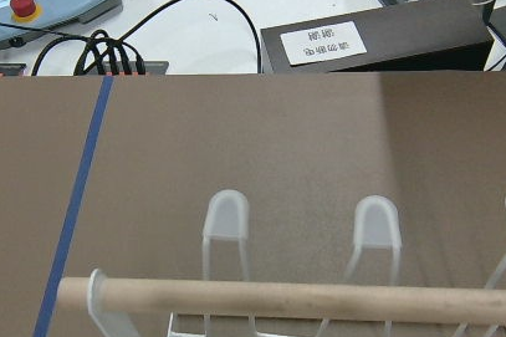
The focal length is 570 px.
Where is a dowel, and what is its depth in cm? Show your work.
Position in the image: (189, 297)
Opposite edges: (365, 319), (366, 286)
Apparent size = √((366 - 365)² + (319 - 286)²) = 33 px
Physical size ≈ 1.3 cm
Distance from the camera = focal length × physical size / apparent size = 570 × 1.3 / 33 = 22.5 cm
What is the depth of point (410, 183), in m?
0.455
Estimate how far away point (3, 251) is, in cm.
44.8
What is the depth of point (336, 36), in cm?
60.0
